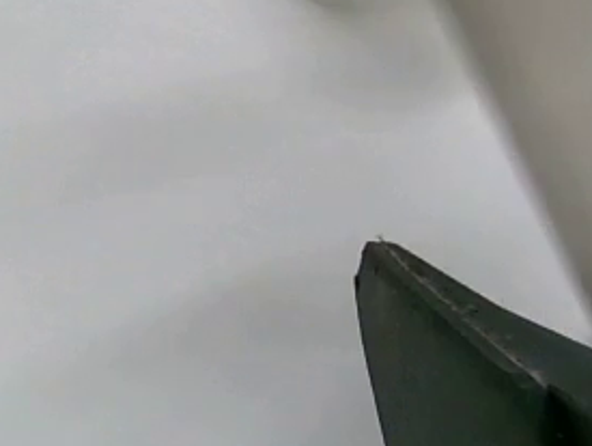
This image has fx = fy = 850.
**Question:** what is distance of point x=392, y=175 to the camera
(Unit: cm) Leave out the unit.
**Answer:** 67.2

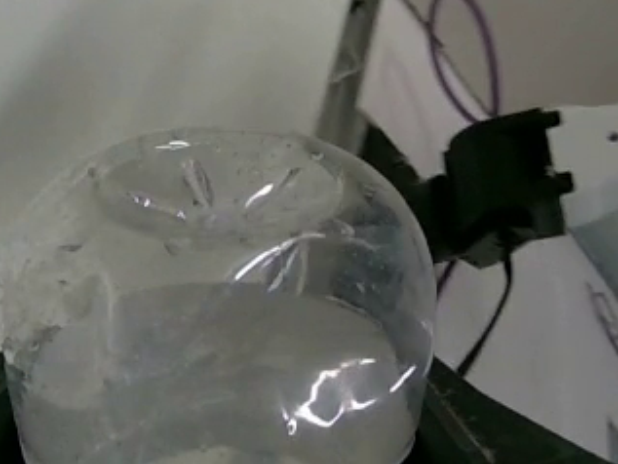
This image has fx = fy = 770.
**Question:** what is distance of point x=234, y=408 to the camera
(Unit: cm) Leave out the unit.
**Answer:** 8.8

